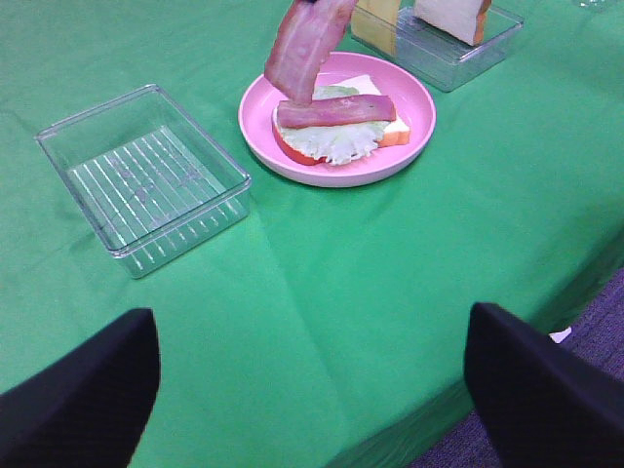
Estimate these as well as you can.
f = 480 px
Q: Give me the depth of the surface at x=176, y=306. (Unit: centimetres) Format: JSON
A: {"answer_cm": 40}
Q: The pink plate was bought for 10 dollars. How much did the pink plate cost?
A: The pink plate cost 10 dollars.
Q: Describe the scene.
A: A green-covered table holds a pink plate with sandwich ingredients on it, including a leafy piece and reddish slices. An empty clear container with a ridged bottom sits to the left, and another container holding bread-like slices is at the top. Dark gripper parts show at the bottom edge.
Q: Compare the surface at x=150, y=276 with the plate seen at x=264, y=136: which one is closer to the camera? Format: JSON
A: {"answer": "surface at x=150, y=276"}
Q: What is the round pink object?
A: It is a plate.
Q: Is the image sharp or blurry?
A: The image is mostly sharp, with the table and objects clearly visible.
Q: distance camera the surface at x=263, y=267
(Unit: centimetres) Format: JSON
A: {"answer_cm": 43}
Q: Please verify whether the lens is less than 32 cm from the surface at x=569, y=294. Format: JSON
A: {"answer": false}
